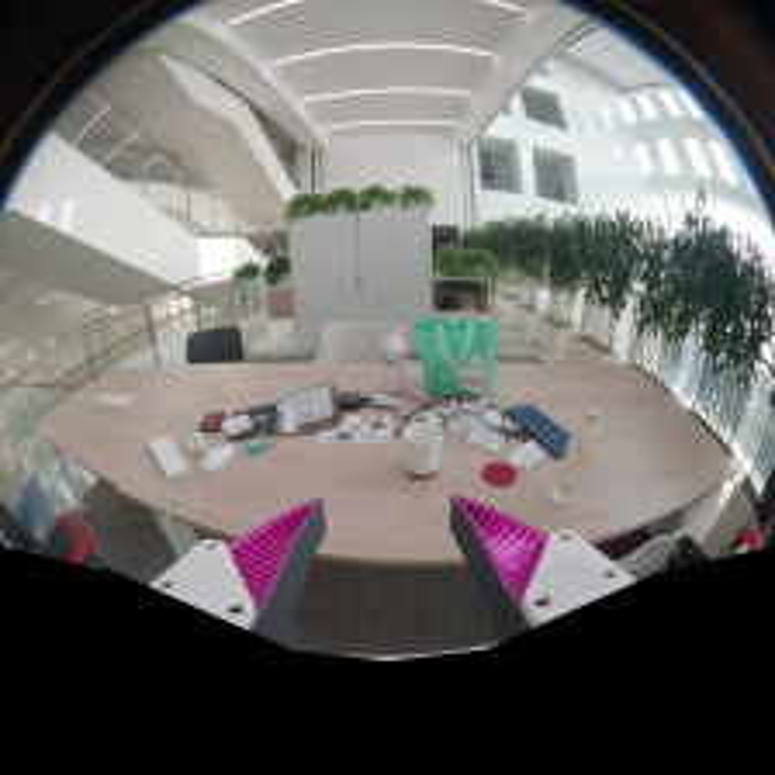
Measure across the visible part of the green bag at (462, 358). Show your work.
Actual size ≈ 24.8 cm
Endpoints: (420, 358), (493, 358)
Size in the image = 493 − 420 = 73 px
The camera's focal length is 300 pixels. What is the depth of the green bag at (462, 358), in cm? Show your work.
Distance = focal length × actual size / size in the image = 300 × 24.8 / 73 = 101.9 cm
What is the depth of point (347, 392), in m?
1.03
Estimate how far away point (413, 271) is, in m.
3.14
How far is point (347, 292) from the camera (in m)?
3.25
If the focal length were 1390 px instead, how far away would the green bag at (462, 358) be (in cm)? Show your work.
Distance = focal length × actual size / size in the image = 1390 × 24.8 / 73 = 472.2 cm
